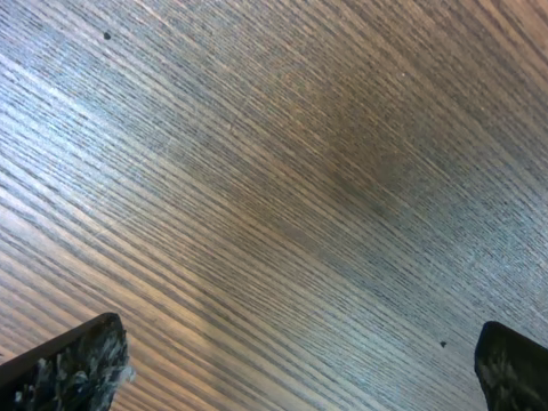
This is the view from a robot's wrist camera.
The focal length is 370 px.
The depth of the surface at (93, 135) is 12 centimetres.
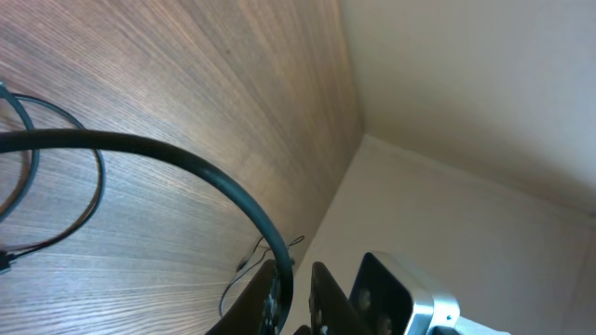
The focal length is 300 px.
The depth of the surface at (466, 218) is 84 centimetres.
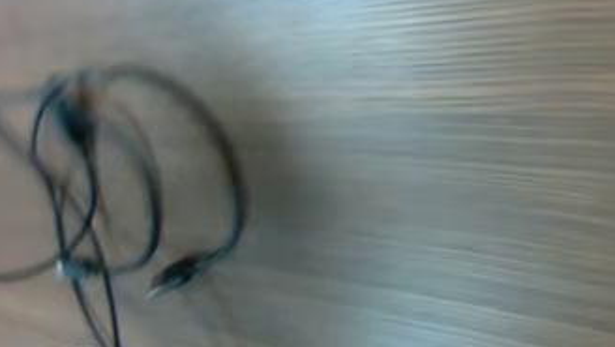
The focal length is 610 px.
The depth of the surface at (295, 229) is 30 centimetres.
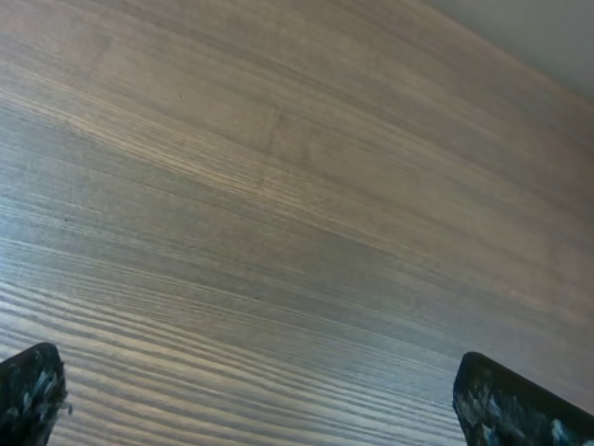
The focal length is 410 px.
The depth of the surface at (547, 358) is 45 centimetres.
